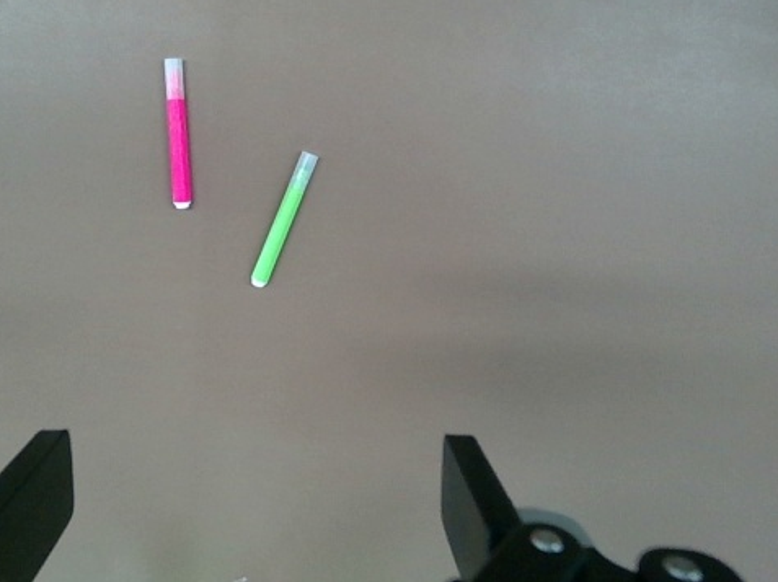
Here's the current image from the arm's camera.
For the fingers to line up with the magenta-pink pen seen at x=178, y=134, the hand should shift 0.098 m left.
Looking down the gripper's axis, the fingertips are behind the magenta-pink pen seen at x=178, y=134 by 0.411 m.
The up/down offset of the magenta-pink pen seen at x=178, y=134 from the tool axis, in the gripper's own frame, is 0.090 m up.
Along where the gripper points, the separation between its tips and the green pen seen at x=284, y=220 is 0.417 m.
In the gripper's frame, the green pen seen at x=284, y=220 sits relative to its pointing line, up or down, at 0.012 m up.
